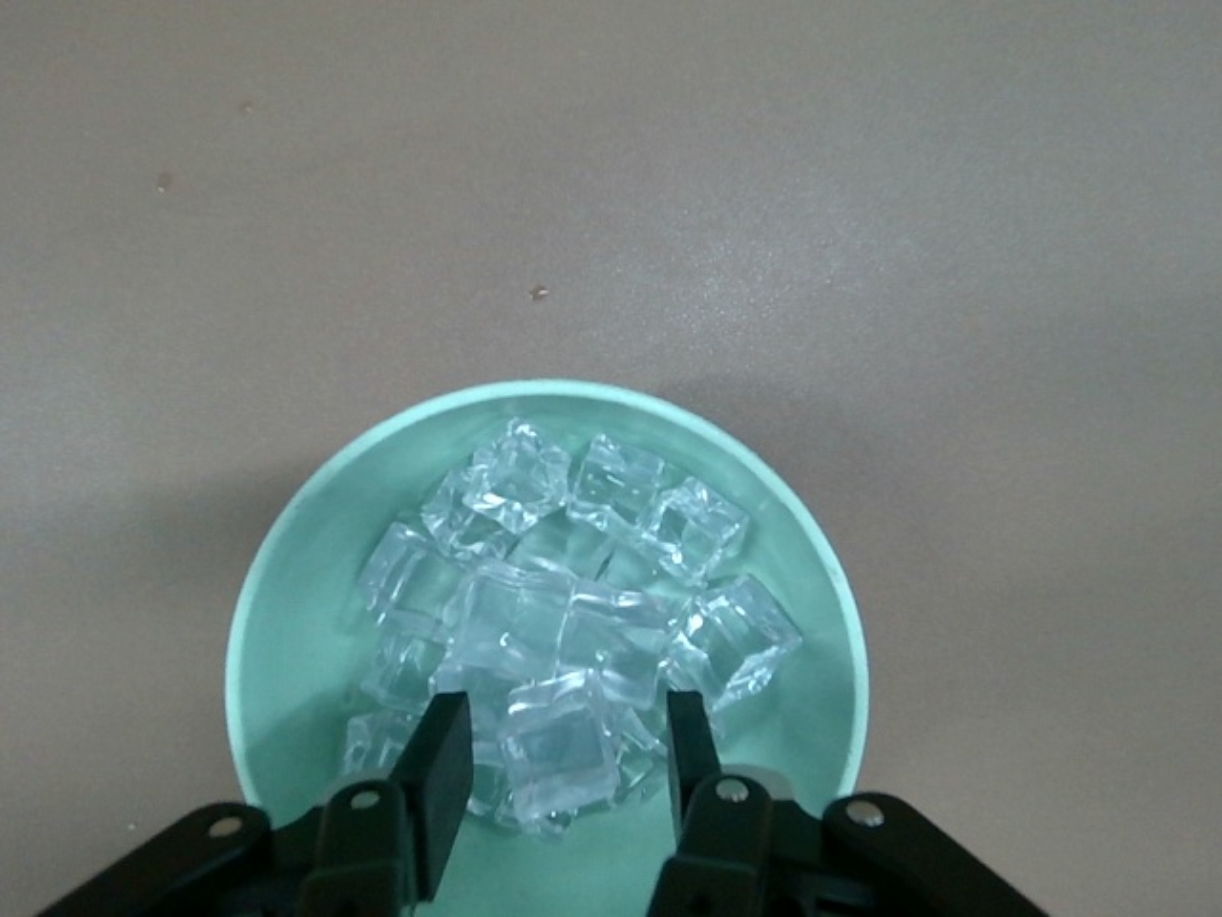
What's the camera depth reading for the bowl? 0.170 m
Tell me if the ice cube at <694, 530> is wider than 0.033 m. No
